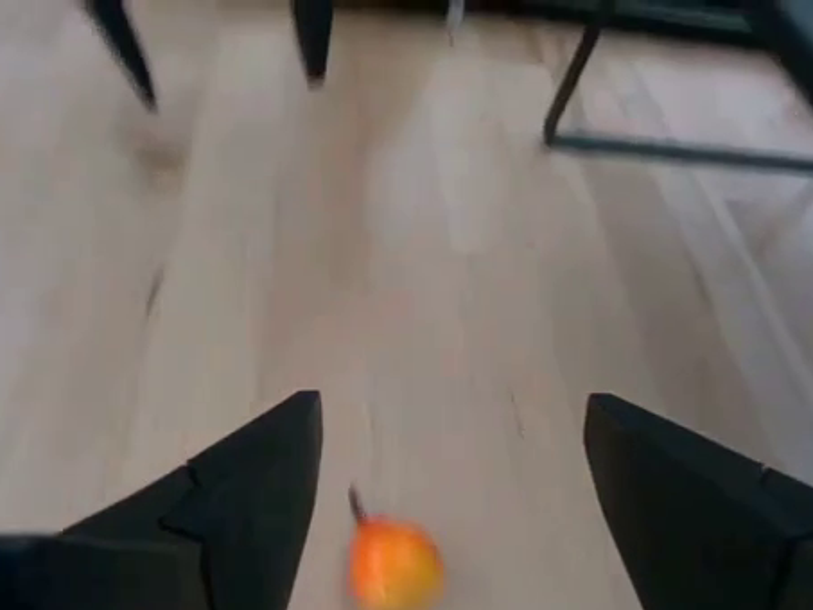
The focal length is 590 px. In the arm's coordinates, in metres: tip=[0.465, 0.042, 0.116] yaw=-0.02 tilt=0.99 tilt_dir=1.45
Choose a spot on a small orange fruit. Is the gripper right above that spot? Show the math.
Small orange fruit: pixel (393, 566)
Going straight down, the gripper lands at: (389, 556)
Gap right in the image ≈ 0.001 m
Gap up in the image ≈ -0.002 m
Image right, in the arm's axes = (cos(yaw), sin(yaw)) = (cos(-0.02), sin(-0.02)) = (1.000, -0.020)
Image up, in the arm's axes = (-sin(yaw), cos(yaw)) = (0.020, 1.000)
Move = gap right × image right + gap up × image up = 0.001 × (1.000, -0.020) + (-0.002) × (0.020, 1.000) = (0.001, -0.002) m
Goal = tip + move = (0.465, 0.042) + (0.001, -0.002) = (0.466, 0.040) m
Distance to move = √(0.001² + (-0.002)²) = 0.002 m
Lined up (within 0.02 m)? 0.002 < 0.02, so yes
